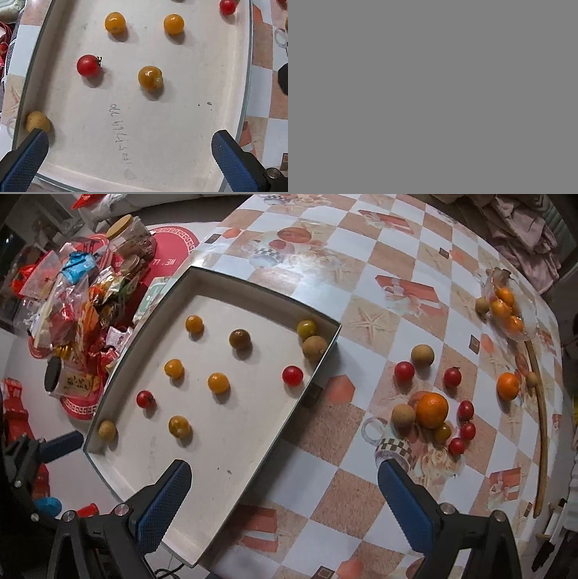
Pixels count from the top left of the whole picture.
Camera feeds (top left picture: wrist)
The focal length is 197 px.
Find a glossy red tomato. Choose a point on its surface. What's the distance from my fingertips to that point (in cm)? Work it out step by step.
Where the fingertips would meet: pixel (128, 124), depth: about 13.1 cm
Glossy red tomato: pixel (89, 65), depth: about 18.0 cm
Forward = object depth - fingertip depth = 18.0 - 13.1 = 4.9 cm
Right of the fingertips: about -3.7 cm
Down from the fingertips: about -4.2 cm
Total distance = sqrt(forward^2 + right^2 + down^2) = sqrt(4.9^2 + (-3.7)^2 + (-4.2)^2) = 7.4 cm
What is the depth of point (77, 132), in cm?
19.0
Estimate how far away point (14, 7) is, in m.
0.359
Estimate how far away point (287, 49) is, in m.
0.210
